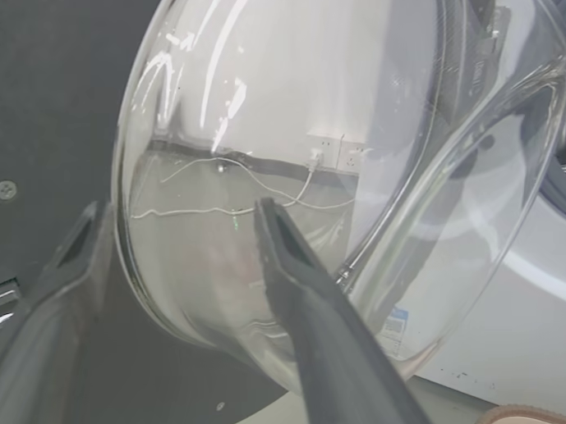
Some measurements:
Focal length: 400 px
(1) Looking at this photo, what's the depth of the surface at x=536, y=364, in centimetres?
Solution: 58.8 centimetres.
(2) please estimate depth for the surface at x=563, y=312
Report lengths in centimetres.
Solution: 53.7 centimetres.
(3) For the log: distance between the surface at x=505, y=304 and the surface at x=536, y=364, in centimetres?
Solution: 10.0 centimetres.
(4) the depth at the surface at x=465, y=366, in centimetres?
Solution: 63.1 centimetres.
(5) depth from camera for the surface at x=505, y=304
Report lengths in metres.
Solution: 0.558 metres.
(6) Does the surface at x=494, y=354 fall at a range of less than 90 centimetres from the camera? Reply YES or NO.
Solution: YES.
